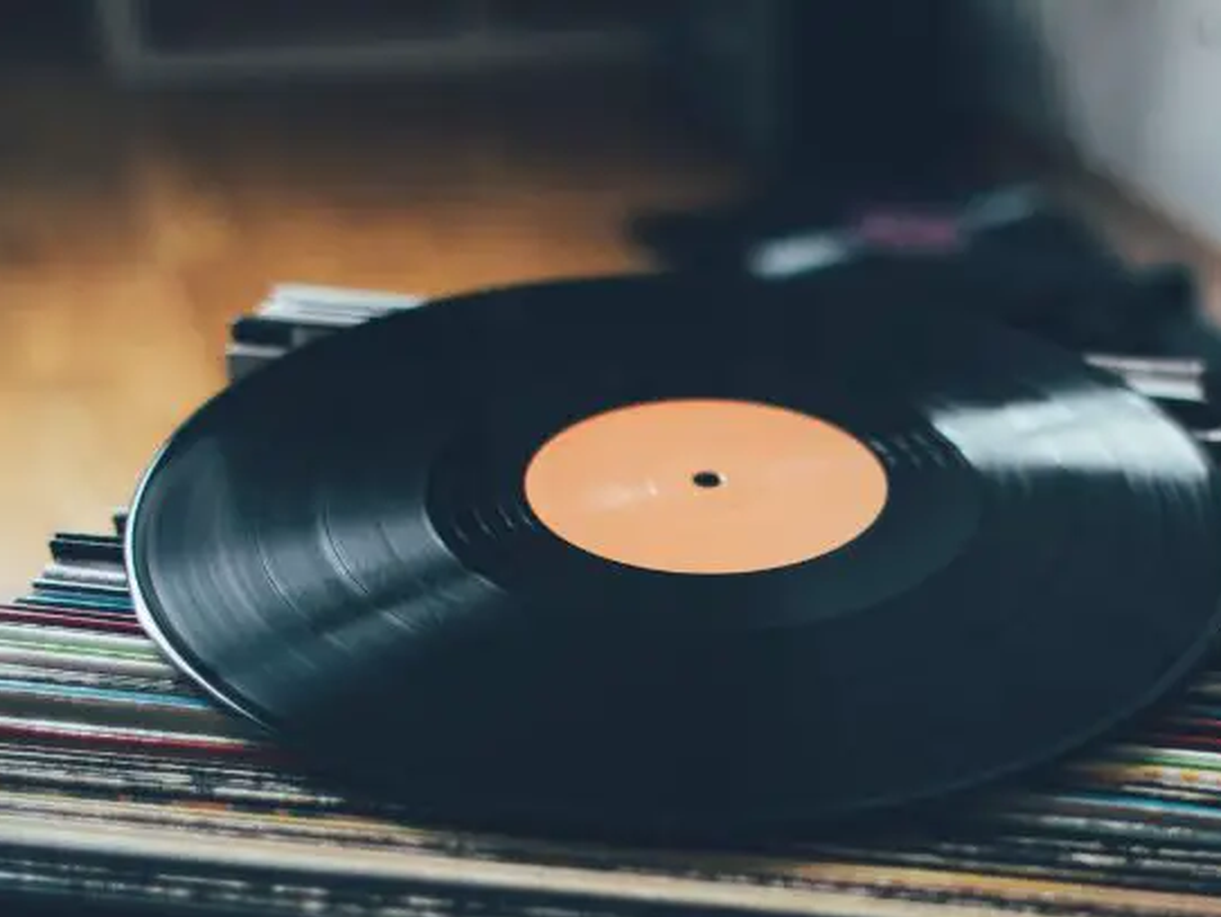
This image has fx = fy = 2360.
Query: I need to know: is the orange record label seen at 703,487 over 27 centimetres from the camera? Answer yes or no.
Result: Yes.
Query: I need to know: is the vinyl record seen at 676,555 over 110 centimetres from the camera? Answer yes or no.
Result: No.
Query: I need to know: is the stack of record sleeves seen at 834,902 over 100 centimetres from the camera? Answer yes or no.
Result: No.
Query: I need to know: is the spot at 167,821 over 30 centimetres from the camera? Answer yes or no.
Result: Yes.
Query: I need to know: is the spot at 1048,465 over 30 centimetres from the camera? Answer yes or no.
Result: Yes.
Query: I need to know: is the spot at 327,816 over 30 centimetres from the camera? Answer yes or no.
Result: Yes.
